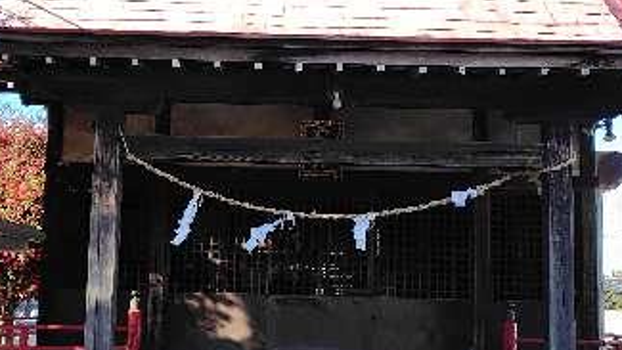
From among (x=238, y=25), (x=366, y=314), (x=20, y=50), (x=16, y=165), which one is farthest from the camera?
(x=16, y=165)

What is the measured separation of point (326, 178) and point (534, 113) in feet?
12.5

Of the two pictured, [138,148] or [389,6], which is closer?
[138,148]

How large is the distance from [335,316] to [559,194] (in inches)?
170

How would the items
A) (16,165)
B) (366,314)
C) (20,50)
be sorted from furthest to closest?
(16,165) → (366,314) → (20,50)

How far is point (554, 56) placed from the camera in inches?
320

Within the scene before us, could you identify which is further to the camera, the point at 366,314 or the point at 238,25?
the point at 366,314

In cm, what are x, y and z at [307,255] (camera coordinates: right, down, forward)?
(-6, 118, 1209)

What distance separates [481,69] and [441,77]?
510mm

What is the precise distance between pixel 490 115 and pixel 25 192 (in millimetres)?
10064

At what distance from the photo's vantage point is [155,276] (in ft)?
38.2

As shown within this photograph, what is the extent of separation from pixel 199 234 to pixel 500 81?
5169 millimetres

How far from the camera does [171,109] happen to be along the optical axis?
37.9ft

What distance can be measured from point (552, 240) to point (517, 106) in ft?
4.84

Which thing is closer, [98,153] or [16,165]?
[98,153]

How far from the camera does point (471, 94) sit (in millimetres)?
8863

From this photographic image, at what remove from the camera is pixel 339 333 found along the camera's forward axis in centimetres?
1185

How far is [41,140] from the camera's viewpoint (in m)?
18.4

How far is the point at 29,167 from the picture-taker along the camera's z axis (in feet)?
57.5

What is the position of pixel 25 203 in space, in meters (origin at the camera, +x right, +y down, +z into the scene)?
(-5.85, 0.59, 16.91)

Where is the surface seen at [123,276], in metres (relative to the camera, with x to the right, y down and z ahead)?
(-2.69, 1.45, 11.77)

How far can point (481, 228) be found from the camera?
462 inches

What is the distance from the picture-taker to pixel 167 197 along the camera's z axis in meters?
11.8
